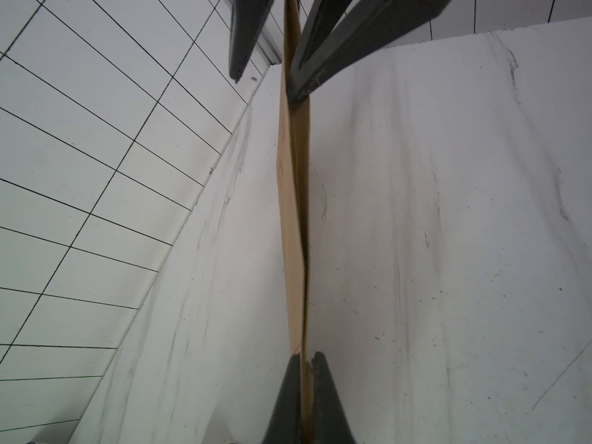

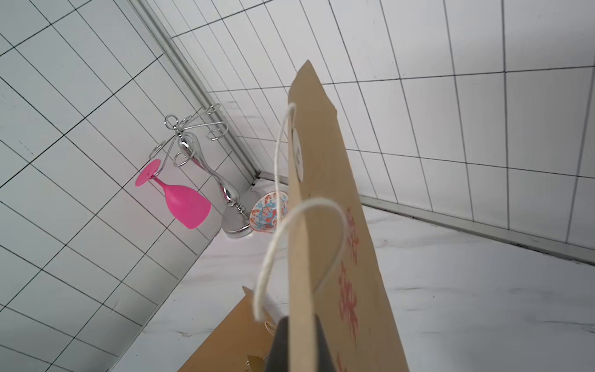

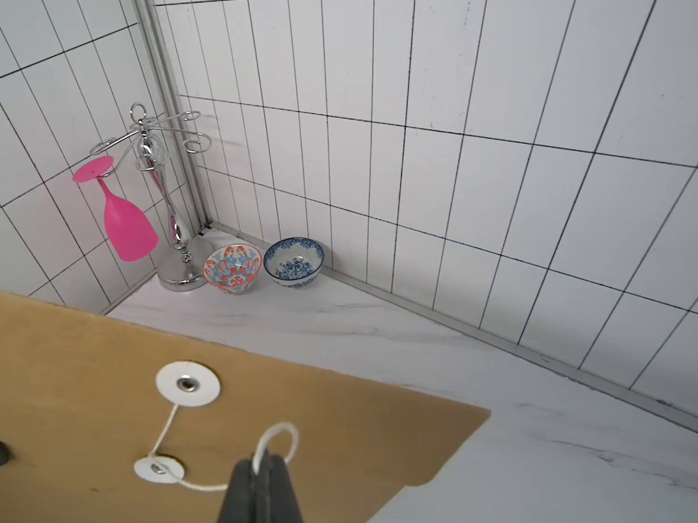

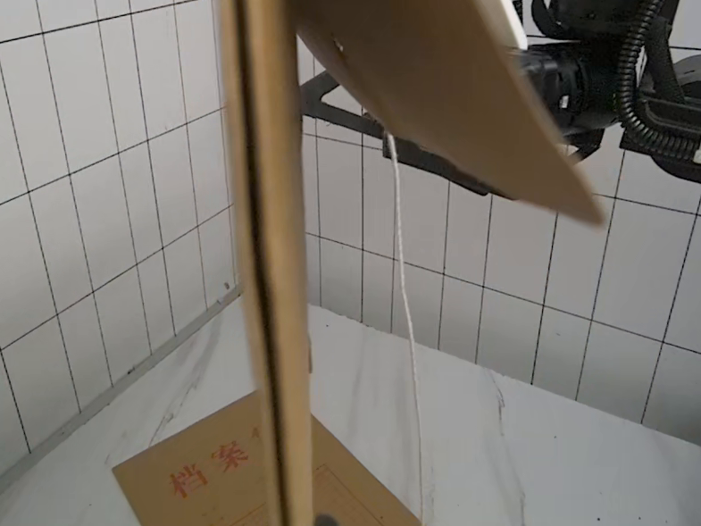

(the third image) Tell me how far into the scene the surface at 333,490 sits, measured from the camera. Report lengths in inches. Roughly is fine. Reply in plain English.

Looking through the camera, the surface at 333,490 is about 8 inches away.

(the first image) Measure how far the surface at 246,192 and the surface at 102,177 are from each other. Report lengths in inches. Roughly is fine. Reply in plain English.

A straight line from the surface at 246,192 to the surface at 102,177 would be 9 inches long.

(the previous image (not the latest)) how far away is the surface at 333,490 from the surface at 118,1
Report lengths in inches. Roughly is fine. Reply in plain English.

distance from the surface at 118,1 to the surface at 333,490 is roughly 32 inches

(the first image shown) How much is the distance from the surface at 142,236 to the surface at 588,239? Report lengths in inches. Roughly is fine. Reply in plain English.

The real-world distance between the surface at 142,236 and the surface at 588,239 is approximately 23 inches.

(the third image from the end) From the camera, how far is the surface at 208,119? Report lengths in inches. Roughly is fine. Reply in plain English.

From where the picture was taken, the surface at 208,119 is about 35 inches away.

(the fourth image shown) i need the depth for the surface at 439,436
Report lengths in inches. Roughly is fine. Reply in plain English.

From where the picture was taken, the surface at 439,436 is about 30 inches away.

